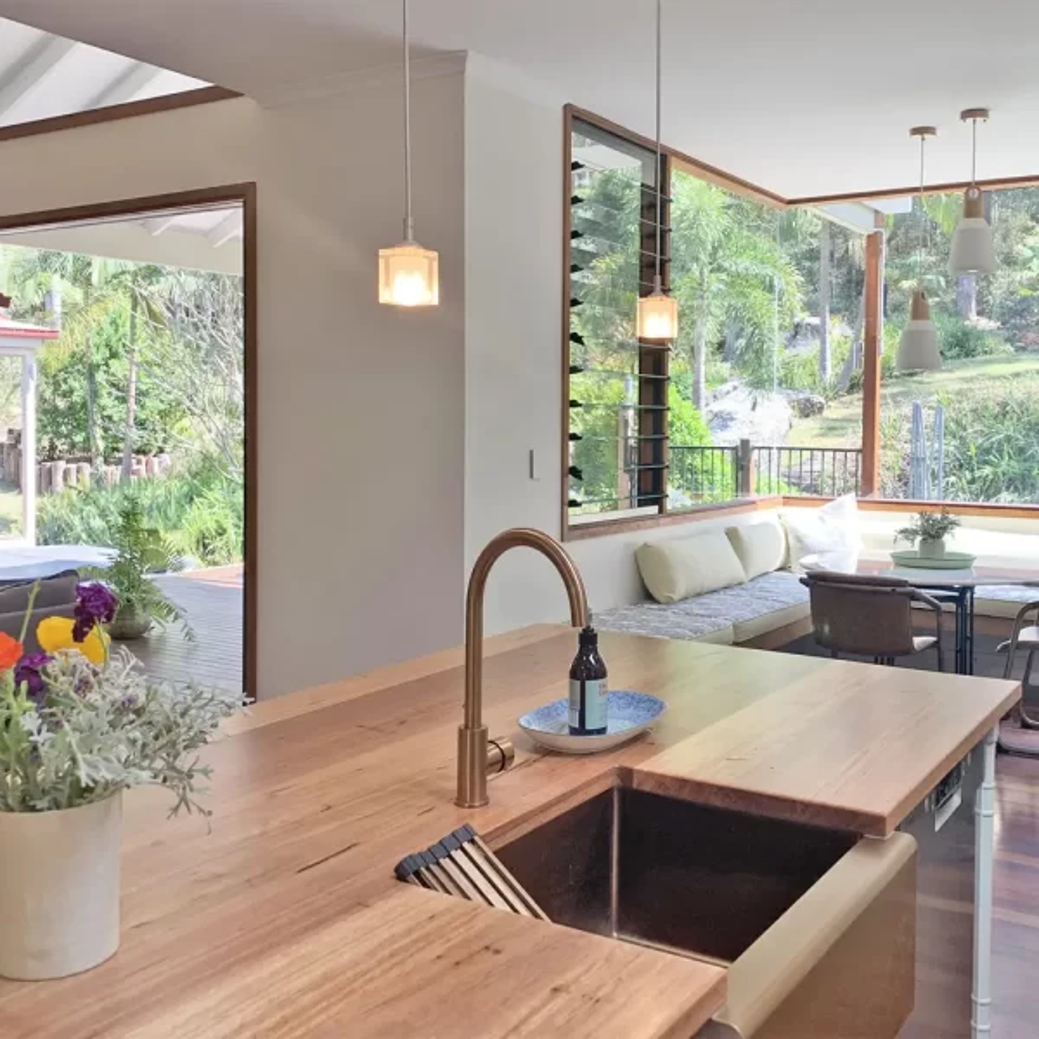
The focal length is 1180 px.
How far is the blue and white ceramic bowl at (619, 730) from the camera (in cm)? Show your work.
Endpoints: (521, 729), (665, 704)
Real span ≈ 24.3 cm
Apparent span = √((665 − 521)² + (729 − 704)²) = 146 px
Depth = focal length × real span / apparent span = 1180 × 24.3 / 146 = 196.4 cm
